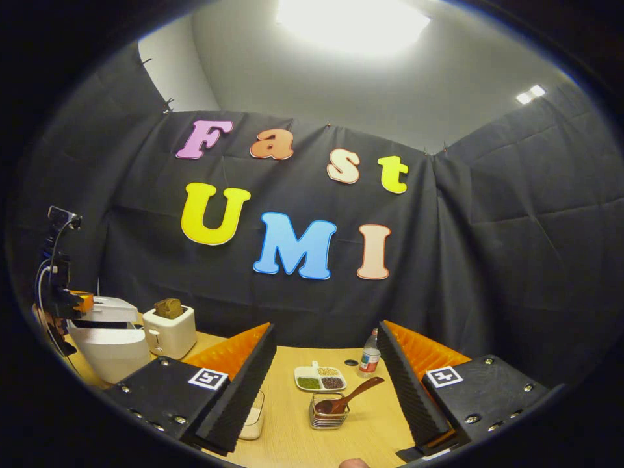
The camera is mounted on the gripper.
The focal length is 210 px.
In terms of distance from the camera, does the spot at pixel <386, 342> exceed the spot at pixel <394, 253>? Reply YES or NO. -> NO
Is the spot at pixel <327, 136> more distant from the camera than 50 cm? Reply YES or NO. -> YES
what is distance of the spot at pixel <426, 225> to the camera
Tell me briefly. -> Somewhere near 97.2 cm.
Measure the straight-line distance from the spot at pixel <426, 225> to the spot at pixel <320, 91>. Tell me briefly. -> Close to 200.0 cm.
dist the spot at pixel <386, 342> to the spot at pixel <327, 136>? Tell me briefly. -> roughly 121.1 cm
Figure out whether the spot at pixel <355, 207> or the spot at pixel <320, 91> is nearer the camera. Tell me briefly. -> Should be the spot at pixel <355, 207>.
